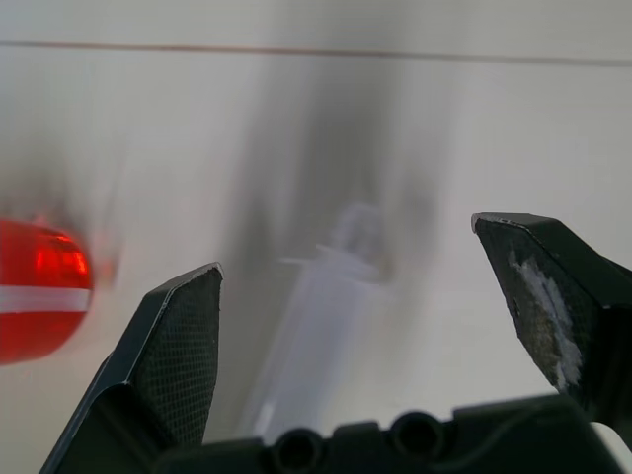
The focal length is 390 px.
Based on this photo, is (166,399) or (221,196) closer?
(166,399)

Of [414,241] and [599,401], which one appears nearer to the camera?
[599,401]

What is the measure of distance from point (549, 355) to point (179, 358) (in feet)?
0.23

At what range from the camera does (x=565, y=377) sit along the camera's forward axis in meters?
0.07

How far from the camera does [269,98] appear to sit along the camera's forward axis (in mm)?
223

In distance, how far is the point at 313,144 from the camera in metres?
0.21

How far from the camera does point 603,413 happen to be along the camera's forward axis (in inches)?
2.39

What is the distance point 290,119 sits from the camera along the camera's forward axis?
0.22 metres

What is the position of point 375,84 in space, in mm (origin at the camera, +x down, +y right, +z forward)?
(-84, 36, 214)

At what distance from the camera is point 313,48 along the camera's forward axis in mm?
226

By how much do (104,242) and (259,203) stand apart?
9.4 cm

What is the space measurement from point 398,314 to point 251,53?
0.565ft

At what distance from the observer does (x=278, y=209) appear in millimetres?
206

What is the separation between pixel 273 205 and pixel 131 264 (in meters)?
0.09

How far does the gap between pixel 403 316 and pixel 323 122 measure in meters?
0.11

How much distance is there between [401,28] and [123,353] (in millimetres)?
223

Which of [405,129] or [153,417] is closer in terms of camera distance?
[153,417]

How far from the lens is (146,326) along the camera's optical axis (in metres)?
0.07

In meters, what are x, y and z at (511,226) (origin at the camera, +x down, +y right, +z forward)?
(-0.002, 0.042, 0.081)

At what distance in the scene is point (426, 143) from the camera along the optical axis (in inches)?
7.94

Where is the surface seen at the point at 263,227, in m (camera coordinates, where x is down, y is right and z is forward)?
(-0.005, -0.025, 0.205)
